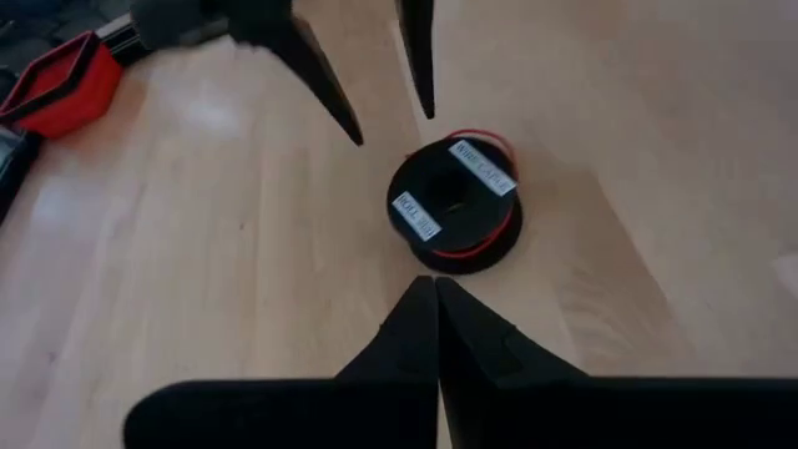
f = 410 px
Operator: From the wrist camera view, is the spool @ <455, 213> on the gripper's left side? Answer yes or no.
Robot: No.
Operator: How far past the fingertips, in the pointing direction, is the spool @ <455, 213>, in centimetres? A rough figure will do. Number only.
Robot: 10
